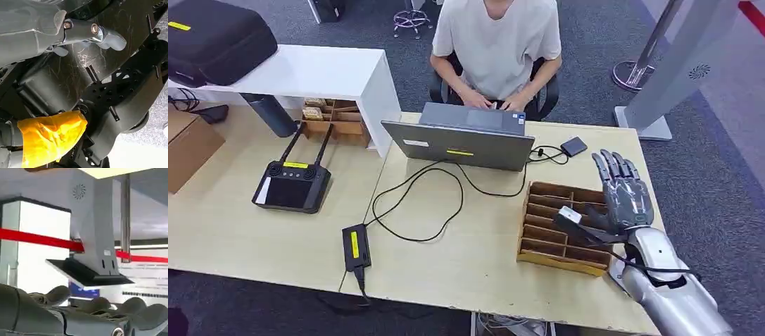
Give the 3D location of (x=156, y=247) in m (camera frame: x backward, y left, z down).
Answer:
(-7.187, -2.052, -0.129)

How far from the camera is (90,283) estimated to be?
1.24 m

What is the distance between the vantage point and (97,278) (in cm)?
131.5

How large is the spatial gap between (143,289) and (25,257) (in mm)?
4835

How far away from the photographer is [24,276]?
3584mm

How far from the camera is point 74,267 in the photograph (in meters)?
1.36

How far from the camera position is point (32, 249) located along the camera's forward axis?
12.150ft

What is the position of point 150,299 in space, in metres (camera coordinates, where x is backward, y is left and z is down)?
(-7.412, -1.924, 1.378)

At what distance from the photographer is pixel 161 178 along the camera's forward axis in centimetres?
258.5

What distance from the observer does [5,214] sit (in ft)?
12.46

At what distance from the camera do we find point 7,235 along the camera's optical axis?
1.12 m

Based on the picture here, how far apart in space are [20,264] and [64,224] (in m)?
1.10

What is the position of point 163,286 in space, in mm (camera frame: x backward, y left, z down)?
(-7187, -2243, 960)

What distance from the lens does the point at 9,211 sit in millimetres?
3727

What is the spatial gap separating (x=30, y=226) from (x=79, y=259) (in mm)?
2428

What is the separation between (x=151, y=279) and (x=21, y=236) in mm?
6691
